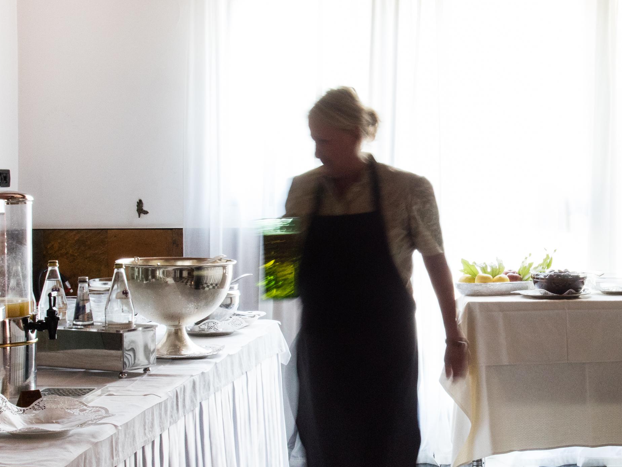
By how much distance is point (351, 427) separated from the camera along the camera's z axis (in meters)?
3.26

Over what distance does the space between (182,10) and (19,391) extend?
321cm

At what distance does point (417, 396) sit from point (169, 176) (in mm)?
2746

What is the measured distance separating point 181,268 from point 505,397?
5.58ft

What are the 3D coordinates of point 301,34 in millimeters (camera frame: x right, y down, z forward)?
(-37, -964, 5557)

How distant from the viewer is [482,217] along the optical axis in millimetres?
5481

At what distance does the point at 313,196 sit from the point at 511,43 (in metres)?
2.56

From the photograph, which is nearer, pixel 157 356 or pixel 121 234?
pixel 157 356

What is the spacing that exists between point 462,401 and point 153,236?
1.96m

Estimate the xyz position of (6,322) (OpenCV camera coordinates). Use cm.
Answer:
(-72, 22, 284)

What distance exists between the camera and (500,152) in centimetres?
546

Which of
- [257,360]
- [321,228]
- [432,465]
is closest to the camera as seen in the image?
[321,228]

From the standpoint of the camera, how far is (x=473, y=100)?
5.45 m

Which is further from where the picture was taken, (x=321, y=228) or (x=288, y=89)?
(x=288, y=89)

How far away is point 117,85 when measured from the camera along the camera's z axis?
19.1ft

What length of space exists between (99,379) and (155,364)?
0.27 m

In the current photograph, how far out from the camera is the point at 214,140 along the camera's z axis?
5601 mm

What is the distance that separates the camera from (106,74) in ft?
19.1

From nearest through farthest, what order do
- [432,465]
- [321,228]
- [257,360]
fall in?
[321,228] → [257,360] → [432,465]

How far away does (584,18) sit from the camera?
537 centimetres

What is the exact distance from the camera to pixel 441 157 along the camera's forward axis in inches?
215

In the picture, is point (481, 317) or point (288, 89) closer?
point (481, 317)

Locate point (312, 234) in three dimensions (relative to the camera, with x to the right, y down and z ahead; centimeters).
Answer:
(1, 0, 320)
